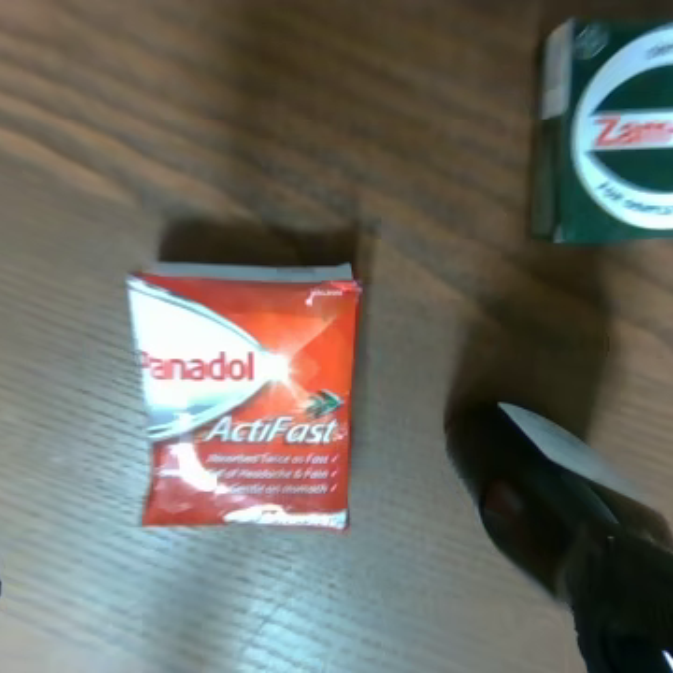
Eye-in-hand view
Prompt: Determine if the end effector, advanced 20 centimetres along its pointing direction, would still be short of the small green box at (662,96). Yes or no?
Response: No.

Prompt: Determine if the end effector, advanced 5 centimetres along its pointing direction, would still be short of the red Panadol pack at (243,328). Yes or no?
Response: Yes.

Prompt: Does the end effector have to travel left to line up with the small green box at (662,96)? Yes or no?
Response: No.

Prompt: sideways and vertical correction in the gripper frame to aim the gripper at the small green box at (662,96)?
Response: 11.4 centimetres to the right, 5.9 centimetres up.

